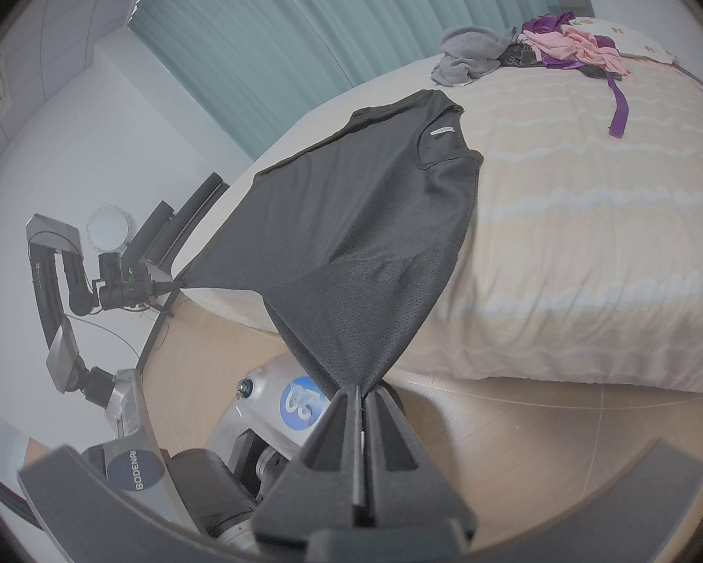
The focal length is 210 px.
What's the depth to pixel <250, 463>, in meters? Roughly 0.356 meters.
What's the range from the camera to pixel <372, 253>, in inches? Approximately 7.2 inches.
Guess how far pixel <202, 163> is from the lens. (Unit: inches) Approximately 75.4 inches.
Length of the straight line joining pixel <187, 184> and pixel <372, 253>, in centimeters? ~269.9 centimeters
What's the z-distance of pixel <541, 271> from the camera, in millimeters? It's 112 millimeters away.
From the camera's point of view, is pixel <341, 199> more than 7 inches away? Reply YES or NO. YES.
